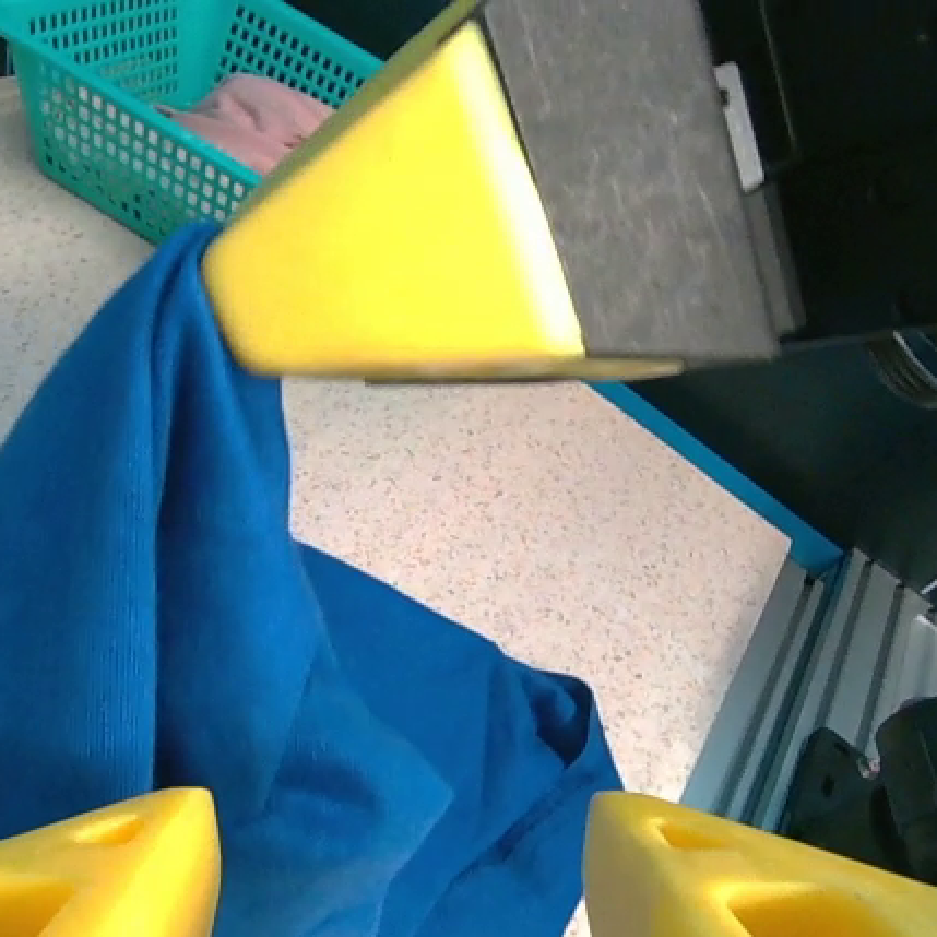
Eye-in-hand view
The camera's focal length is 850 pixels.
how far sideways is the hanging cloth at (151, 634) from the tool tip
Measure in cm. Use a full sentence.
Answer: Lining my fingers up with the hanging cloth at (151, 634) takes a sideways move of 2.9 centimetres left.
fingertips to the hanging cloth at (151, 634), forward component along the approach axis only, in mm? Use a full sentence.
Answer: Only counting the approach direction, the hanging cloth at (151, 634) is forward of the fingertip plane by 15 millimetres.
